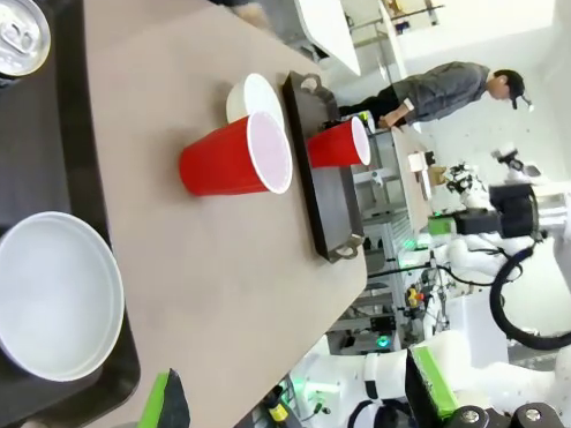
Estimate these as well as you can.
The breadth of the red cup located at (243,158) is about 3.1 inches.
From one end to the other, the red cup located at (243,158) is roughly 5.0 inches.
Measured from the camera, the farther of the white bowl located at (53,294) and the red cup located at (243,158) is the red cup.
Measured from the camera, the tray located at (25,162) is 11.9 inches away.
